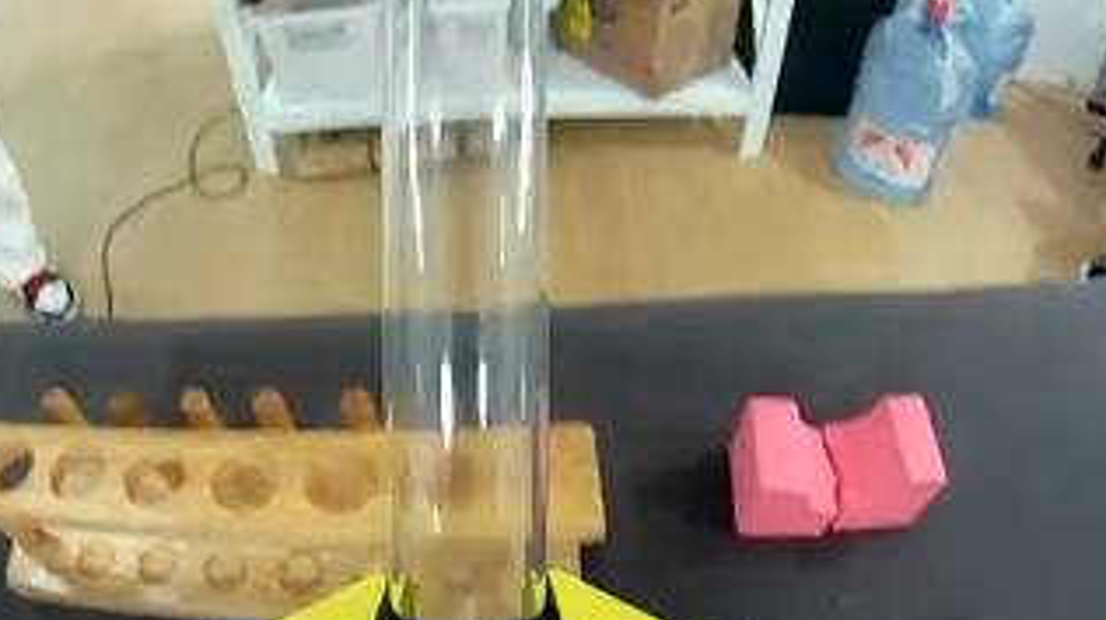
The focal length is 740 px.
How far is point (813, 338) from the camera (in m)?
0.348
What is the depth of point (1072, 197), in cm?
158.2
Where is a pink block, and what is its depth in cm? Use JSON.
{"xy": [782, 467], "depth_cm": 26.2}
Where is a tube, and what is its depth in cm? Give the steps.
Pixel: (460, 334)
Opposite edges: (387, 393), (544, 391)
Size in pixels = sqrt((544 - 387)^2 + (393 - 391)^2) = 157 px
Real size: about 2.1 cm
Depth = focal length * real size / size in pixels = 740 * 2.1 / 157 = 9.9 cm
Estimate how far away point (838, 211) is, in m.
1.536
